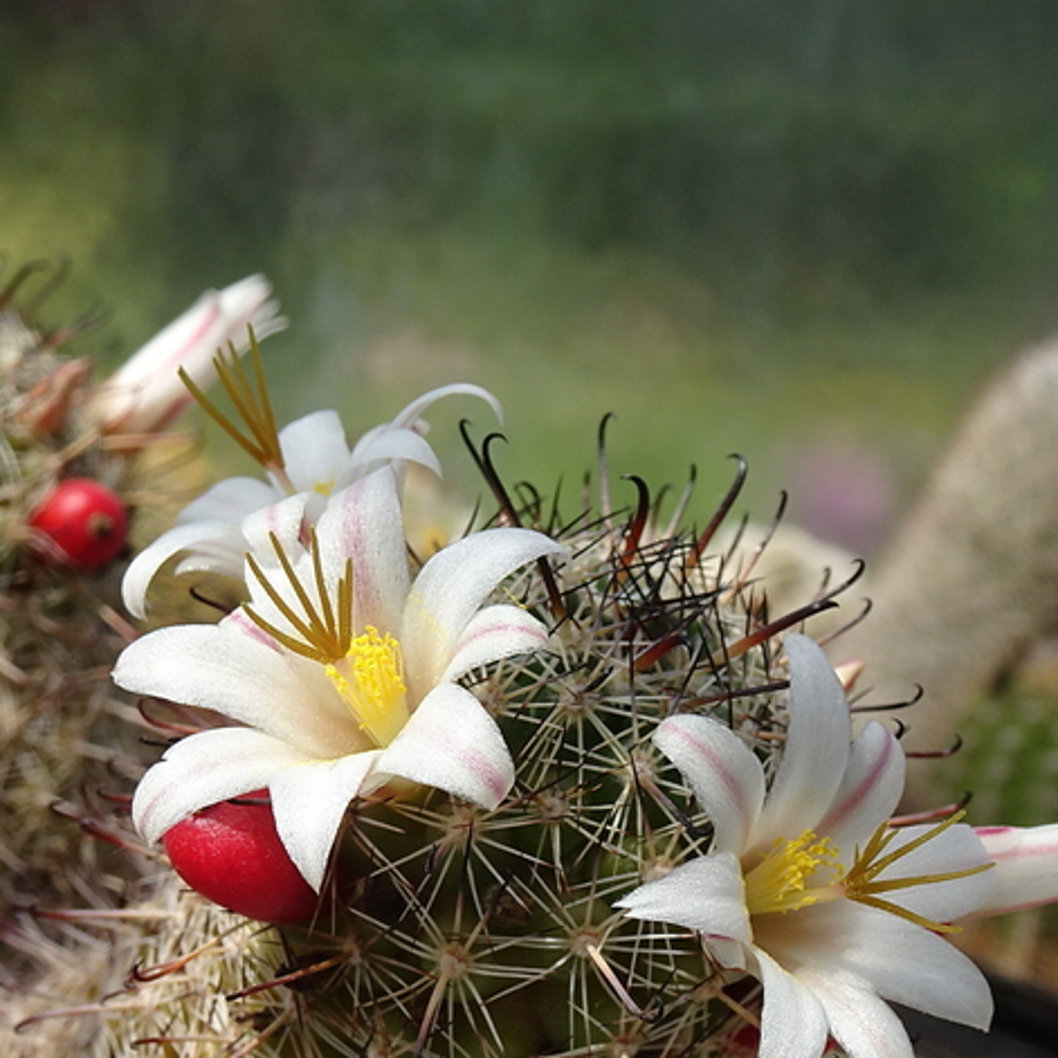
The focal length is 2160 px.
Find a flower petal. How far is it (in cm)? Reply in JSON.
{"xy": [241, 683], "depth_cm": 10.6}
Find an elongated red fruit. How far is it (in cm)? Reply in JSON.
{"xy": [241, 861], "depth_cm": 10.6}
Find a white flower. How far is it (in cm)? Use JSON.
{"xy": [823, 888], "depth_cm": 10.5}
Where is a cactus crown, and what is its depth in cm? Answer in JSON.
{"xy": [454, 991], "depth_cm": 10.9}
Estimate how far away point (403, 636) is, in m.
0.108
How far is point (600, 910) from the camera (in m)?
0.108
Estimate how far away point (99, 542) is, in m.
0.156
